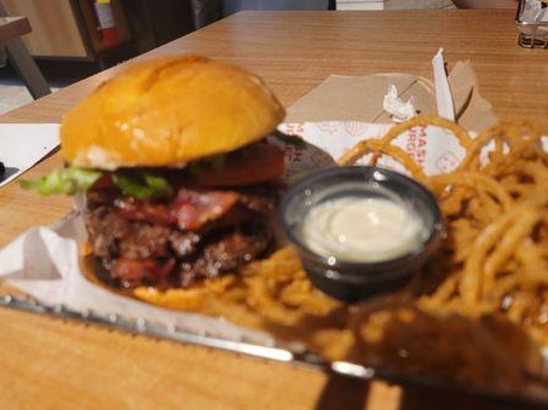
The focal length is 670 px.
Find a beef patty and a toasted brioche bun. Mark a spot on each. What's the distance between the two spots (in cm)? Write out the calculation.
Beef patty: pixel (171, 246), depth ≈ 32.1 cm
Toasted brioche bun: pixel (169, 114), depth ≈ 30.5 cm
Gap in the image plane ≈ 6.0 cm
Depth gap = 32.1 − 30.5 = 1.6 cm
Straight-line distance = √(gap in the image plane² + depth gap²) = √(6.0² + 1.6²) = 6.2 cm
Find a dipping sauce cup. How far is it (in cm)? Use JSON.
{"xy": [361, 229], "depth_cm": 29.3}
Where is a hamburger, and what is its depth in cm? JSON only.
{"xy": [173, 172], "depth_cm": 33.1}
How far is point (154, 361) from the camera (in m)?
0.281
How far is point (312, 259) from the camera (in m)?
0.281
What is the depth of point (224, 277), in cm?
32.3
